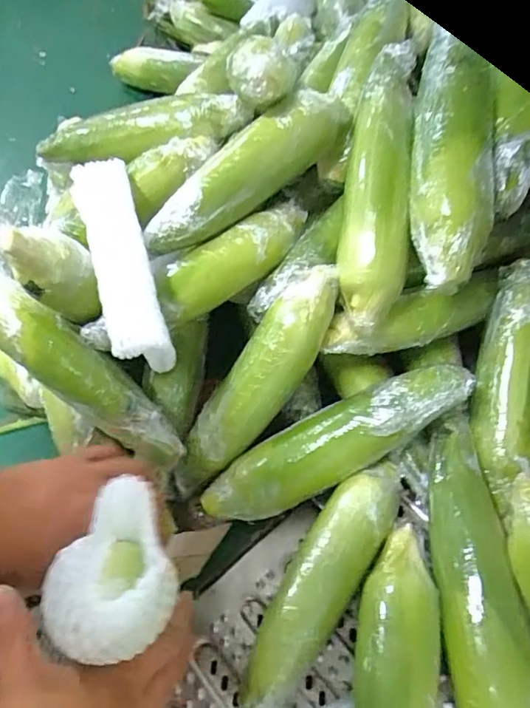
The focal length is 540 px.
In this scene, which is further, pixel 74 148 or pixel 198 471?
pixel 74 148

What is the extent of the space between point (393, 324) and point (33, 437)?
1.219ft

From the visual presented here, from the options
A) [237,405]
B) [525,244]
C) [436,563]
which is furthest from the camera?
[525,244]

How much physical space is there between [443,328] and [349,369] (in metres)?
0.093

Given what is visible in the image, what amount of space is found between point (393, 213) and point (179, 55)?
0.542 metres

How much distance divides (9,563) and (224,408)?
192mm

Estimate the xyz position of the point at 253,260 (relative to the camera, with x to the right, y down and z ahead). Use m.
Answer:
(-0.010, -0.080, 0.461)

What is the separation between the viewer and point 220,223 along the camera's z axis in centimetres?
45.8

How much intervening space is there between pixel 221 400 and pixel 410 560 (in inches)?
7.61

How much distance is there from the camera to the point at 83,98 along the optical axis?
94.1 cm

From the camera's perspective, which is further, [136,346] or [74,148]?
[74,148]

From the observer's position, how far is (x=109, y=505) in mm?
256

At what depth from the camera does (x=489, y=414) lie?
438mm

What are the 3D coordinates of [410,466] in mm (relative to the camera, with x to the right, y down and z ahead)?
(122, 94, 451)

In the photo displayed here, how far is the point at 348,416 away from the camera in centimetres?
43.3

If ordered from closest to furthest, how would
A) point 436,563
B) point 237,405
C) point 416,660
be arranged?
point 416,660, point 436,563, point 237,405

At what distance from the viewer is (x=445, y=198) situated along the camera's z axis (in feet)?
1.247

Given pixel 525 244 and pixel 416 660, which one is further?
pixel 525 244

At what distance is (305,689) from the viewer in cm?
40.5

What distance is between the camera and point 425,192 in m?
0.392

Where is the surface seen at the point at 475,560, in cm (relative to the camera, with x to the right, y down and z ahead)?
(14.7, 14.4, 37.8)

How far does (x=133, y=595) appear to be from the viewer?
0.770 ft

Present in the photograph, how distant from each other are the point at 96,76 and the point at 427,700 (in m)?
0.967
